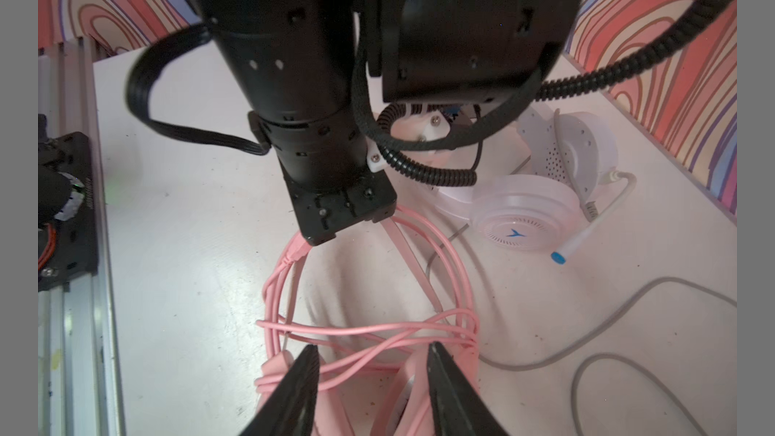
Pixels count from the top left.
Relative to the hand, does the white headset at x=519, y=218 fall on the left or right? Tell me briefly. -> Confirmed: right.
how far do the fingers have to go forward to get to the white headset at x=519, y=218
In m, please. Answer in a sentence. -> I'd say 0.131 m.
